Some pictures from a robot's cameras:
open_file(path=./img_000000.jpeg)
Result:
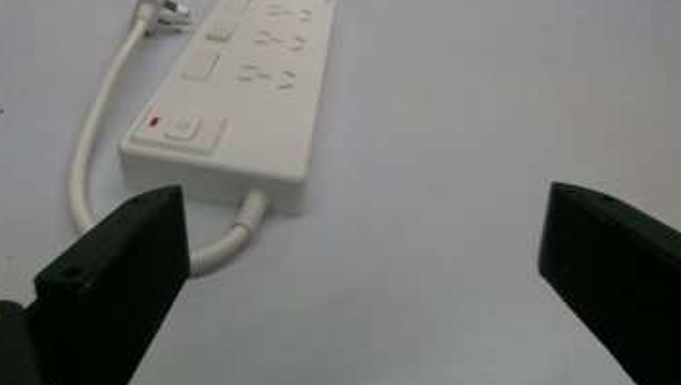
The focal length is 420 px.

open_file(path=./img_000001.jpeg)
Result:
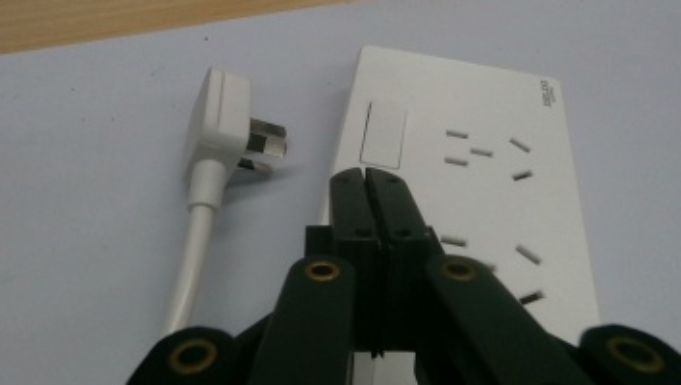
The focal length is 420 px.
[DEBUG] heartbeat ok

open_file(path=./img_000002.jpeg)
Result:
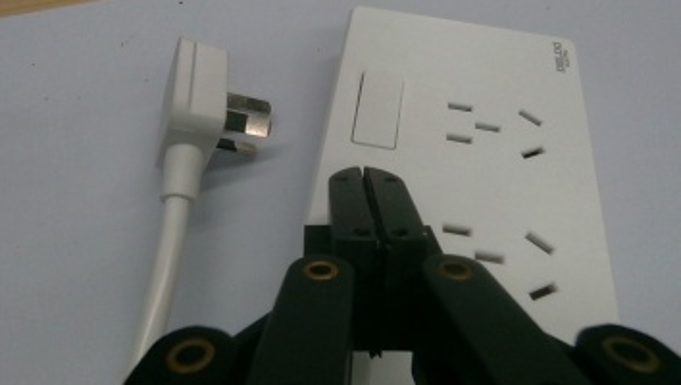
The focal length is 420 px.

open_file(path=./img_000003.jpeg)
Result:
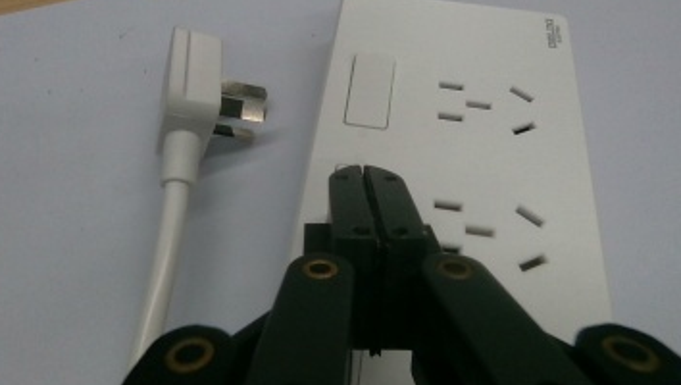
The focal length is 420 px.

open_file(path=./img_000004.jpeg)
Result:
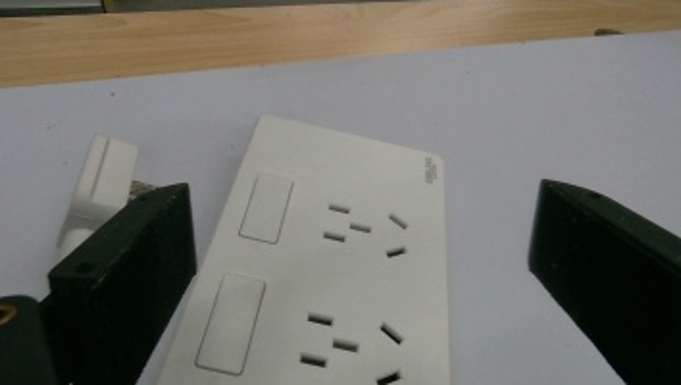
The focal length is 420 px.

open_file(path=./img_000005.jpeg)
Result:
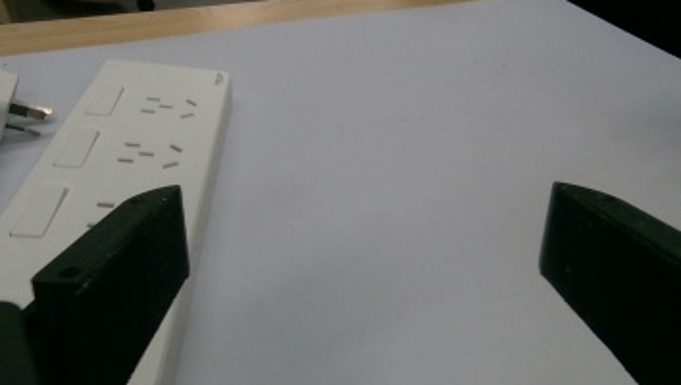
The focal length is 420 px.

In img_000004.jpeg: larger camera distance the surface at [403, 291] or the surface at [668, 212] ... surface at [668, 212]
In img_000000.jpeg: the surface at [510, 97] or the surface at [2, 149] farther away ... surface at [510, 97]
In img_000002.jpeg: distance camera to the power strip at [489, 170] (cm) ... 13
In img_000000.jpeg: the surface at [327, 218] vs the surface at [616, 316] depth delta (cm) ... 12
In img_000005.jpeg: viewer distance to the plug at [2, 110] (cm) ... 22
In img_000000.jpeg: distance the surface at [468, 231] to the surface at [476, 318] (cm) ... 5
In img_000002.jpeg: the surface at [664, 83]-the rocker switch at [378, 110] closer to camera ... rocker switch at [378, 110]
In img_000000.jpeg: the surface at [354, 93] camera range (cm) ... 28
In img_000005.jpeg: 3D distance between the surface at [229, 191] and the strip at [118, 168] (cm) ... 6
